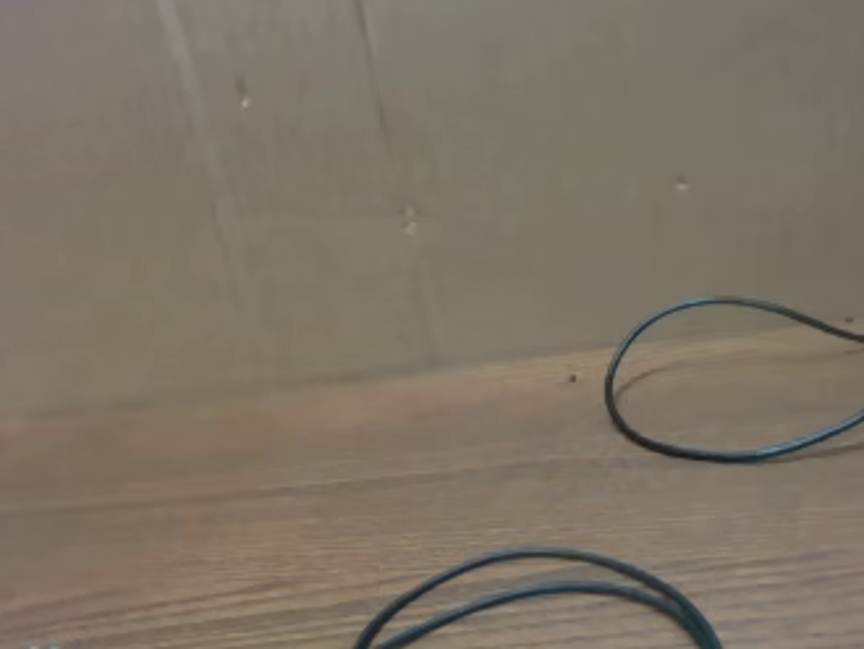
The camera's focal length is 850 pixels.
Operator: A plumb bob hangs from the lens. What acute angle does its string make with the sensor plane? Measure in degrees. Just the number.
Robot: 20
